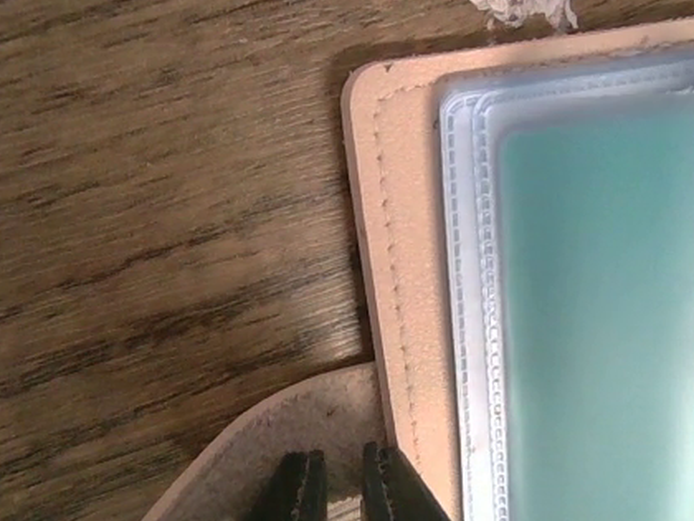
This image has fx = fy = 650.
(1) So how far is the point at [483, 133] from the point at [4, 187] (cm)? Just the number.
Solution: 6.0
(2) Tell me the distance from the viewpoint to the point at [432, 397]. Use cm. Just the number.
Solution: 9.7
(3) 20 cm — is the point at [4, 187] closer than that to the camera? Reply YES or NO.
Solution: YES.
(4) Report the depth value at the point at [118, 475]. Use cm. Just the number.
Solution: 8.8
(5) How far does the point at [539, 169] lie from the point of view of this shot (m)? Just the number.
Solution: 0.089
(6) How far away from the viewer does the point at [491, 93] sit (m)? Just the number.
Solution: 0.085
